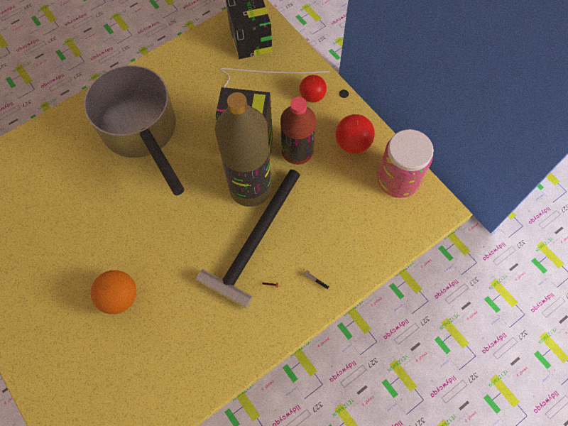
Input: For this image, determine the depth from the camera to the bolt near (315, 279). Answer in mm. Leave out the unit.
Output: 1040
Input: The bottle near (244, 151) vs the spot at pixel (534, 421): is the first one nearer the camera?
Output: yes
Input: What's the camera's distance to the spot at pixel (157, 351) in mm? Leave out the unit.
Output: 1001
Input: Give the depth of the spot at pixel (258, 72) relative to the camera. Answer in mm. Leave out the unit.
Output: 1240
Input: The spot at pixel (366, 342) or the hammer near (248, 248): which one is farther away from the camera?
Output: spot at pixel (366, 342)
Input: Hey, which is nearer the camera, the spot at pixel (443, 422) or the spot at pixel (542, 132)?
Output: spot at pixel (542, 132)
